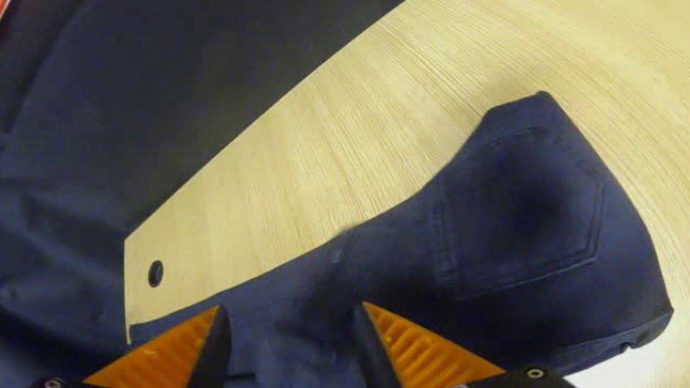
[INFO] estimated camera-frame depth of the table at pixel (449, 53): 12.7 inches
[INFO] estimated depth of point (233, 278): 15.8 inches
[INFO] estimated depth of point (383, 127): 13.7 inches
